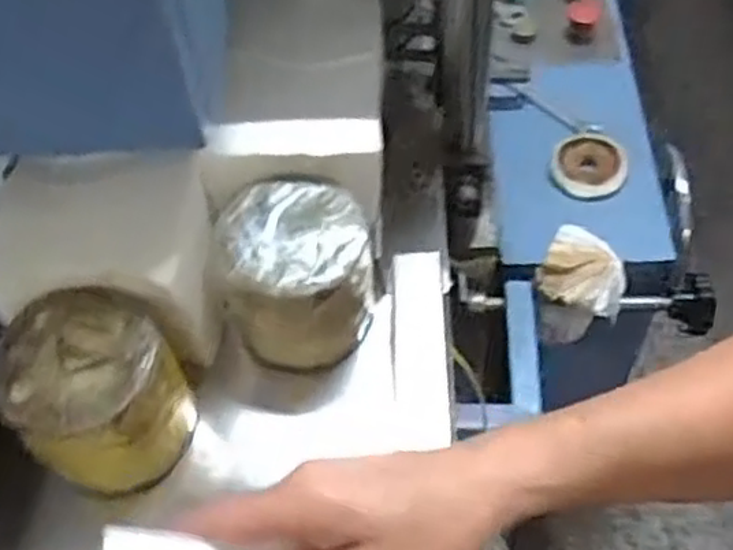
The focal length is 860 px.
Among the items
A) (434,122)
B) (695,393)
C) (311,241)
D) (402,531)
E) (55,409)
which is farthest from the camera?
(434,122)

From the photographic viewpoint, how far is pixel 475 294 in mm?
820

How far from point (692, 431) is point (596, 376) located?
49.3 cm

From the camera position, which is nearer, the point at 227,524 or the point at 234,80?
the point at 227,524

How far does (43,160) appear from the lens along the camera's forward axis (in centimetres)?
50.8

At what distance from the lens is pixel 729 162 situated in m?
1.904

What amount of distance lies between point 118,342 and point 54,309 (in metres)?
0.042

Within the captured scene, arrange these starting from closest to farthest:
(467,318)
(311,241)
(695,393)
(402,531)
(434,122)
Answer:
(402,531) < (695,393) < (311,241) < (434,122) < (467,318)

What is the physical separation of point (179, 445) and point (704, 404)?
31.7cm

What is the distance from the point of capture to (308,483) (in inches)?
13.59

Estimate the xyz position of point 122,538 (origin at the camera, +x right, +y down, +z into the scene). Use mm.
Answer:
(-97, 105, 349)

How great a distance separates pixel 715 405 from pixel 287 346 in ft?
0.921

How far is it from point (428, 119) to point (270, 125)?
188 millimetres

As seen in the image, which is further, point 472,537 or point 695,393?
point 695,393

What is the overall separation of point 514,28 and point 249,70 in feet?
1.631

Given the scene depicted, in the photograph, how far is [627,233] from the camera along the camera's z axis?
0.821 m

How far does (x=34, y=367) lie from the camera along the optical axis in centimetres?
49.3

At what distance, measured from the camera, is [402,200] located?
65.9 cm

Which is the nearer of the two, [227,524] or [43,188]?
[227,524]

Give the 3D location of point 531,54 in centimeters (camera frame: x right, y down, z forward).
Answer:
(18.2, -24.4, 94.9)

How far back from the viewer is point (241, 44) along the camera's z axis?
0.575 metres

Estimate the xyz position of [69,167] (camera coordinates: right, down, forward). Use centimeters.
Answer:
(-17.3, -6.3, 51.0)

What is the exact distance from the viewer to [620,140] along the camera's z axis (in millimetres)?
877
